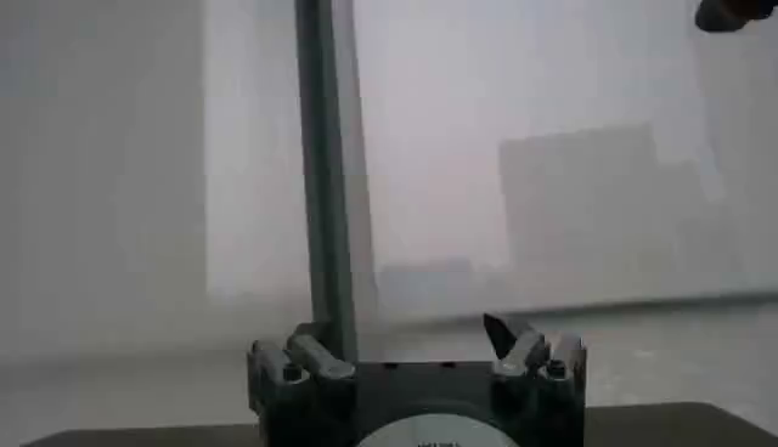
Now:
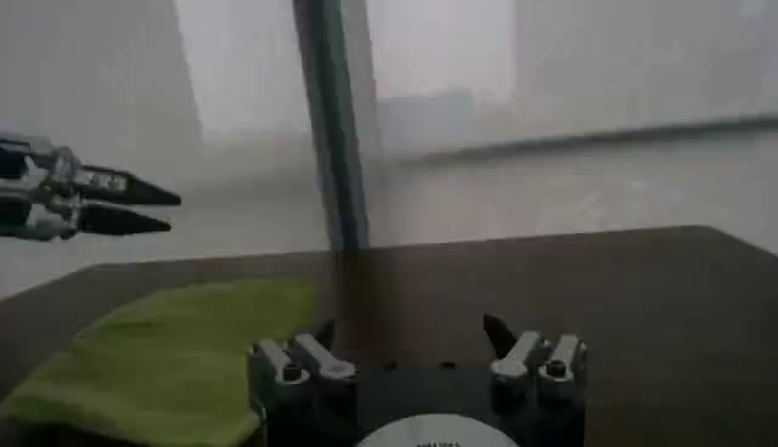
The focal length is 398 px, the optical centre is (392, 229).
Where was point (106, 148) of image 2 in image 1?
[114, 304]
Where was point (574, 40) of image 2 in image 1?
[556, 219]
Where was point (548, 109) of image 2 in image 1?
[540, 279]
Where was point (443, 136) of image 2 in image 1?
[440, 303]
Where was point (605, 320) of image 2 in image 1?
out of view
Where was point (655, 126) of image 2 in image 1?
[646, 297]
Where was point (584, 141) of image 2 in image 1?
[579, 310]
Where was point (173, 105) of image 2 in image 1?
[187, 266]
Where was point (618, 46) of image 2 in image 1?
[596, 225]
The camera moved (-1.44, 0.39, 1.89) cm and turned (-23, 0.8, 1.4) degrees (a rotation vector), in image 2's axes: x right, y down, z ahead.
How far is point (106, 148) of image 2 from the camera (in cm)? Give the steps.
Match in image 1: (114, 304)
Lens distortion: small
Corrected for the turn = (114, 304) rotated by (23, -0.8, -1.4) degrees = (105, 149)
Shift in x = 105 − 106 = -1 px, too small to triangulate
Depth ≈ 98.1 cm
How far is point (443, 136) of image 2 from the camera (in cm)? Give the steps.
Match in image 1: (440, 303)
Lens distortion: small
Corrected for the turn = (440, 303) rotated by (23, -0.8, -1.4) degrees = (434, 140)
Shift in x = 434 − 443 = -9 px, too small to triangulate
Depth ≈ 85.4 cm
